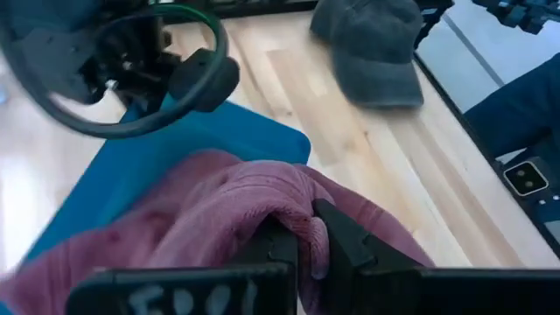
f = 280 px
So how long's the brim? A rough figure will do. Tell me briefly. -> Lengthwise, the brim comes in at around 14 centimetres.
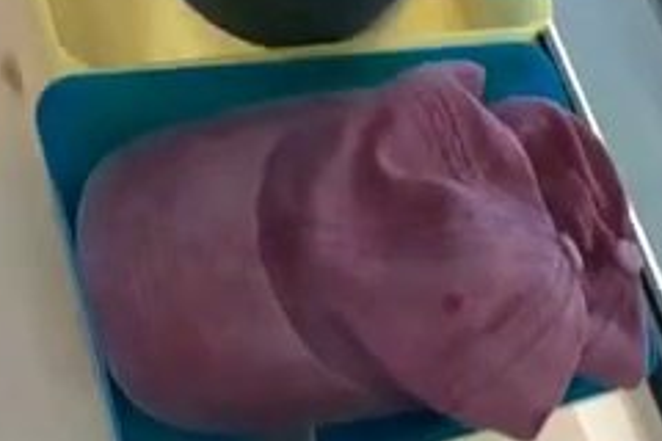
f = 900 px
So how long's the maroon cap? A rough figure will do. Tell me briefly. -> Lengthwise, the maroon cap comes in at around 25 centimetres.
